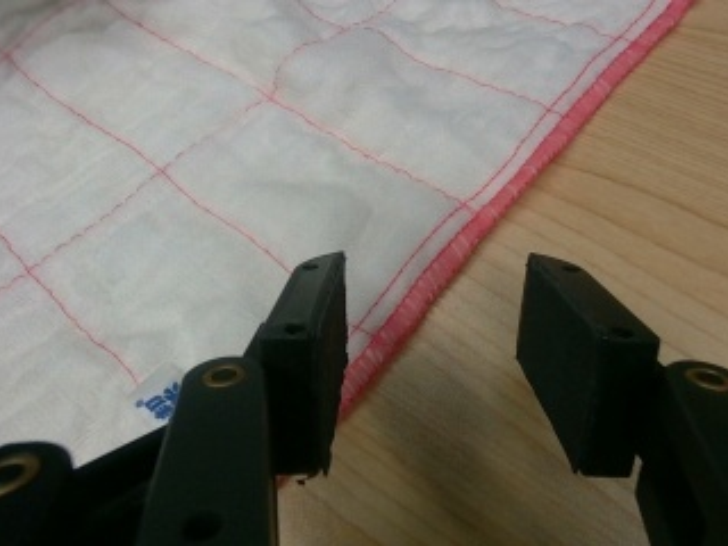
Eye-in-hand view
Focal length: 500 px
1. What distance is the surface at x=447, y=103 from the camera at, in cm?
Its depth is about 16.4cm.
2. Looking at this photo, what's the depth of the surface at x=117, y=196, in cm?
Approximately 15.9cm.
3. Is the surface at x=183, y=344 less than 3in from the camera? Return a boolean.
false
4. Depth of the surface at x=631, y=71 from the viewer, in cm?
It's 16.3cm away.
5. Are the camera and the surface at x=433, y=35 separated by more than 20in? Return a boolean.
false
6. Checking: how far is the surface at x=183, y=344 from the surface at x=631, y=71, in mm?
Estimated: 166mm.
